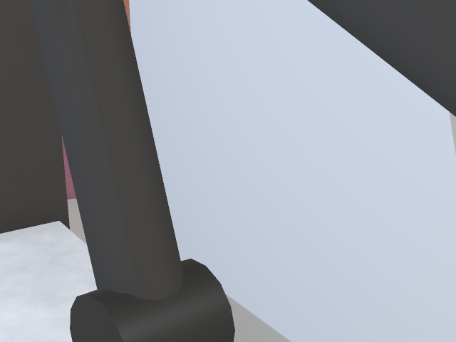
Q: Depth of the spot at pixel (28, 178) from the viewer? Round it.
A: I'd estimate 93 centimetres.
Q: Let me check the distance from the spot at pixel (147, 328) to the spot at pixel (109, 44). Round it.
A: roughly 15 centimetres
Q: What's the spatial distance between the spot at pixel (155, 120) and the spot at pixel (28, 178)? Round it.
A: It comes to 16 centimetres.
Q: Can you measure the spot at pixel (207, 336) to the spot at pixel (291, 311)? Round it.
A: approx 32 centimetres
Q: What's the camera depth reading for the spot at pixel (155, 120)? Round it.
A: 95 centimetres, roughly.
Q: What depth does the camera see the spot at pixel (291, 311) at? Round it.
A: It's roughly 77 centimetres from the lens.
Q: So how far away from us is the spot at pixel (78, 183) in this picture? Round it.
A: I'd estimate 46 centimetres.
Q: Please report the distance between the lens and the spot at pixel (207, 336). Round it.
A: 47 centimetres from the camera.
